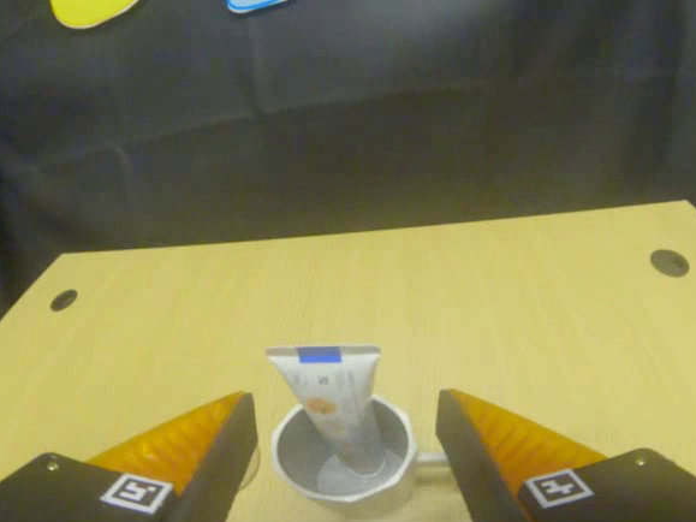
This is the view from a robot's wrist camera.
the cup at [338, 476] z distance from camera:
8.5 inches.
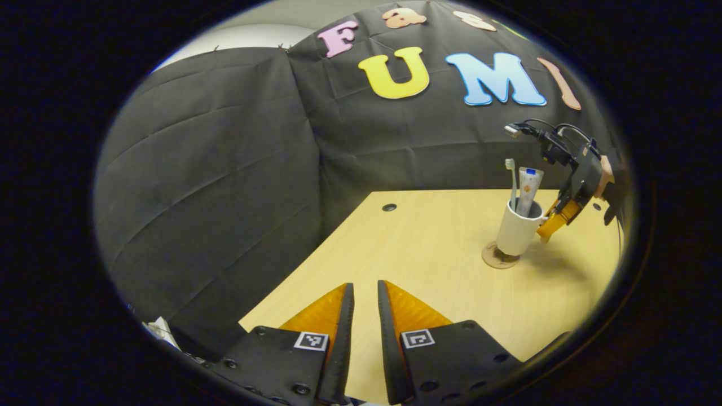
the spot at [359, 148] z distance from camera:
33.9 inches.
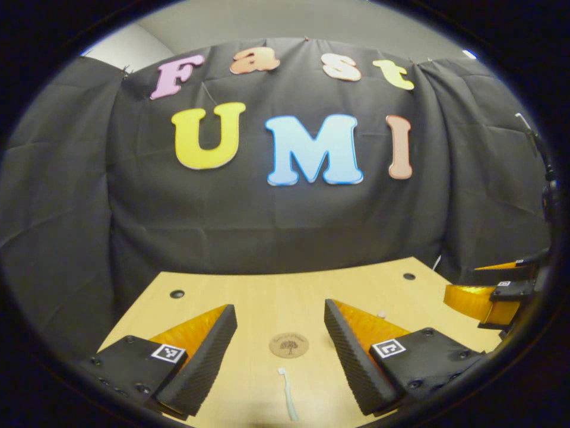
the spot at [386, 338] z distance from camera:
2.9 inches.
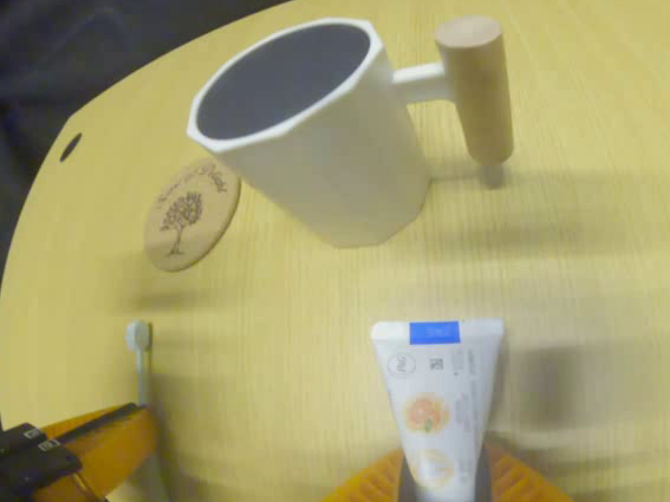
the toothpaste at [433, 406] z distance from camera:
4.4 inches.
